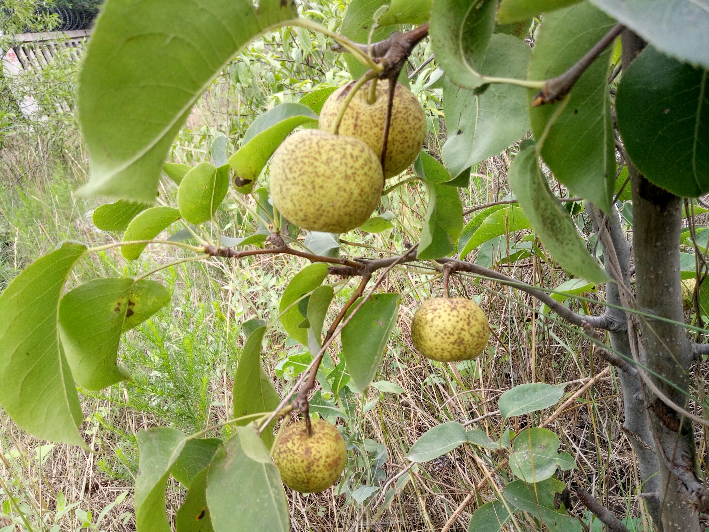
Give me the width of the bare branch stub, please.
Something like 0.2 in.
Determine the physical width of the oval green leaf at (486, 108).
Just about 1.9 in.
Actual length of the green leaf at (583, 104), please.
3.2 in.
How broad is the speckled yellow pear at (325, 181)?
It's about 1.9 in across.
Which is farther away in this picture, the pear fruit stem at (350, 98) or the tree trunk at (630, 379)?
The more distant is the tree trunk.
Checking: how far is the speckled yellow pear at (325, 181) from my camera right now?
Around 10.8 in.
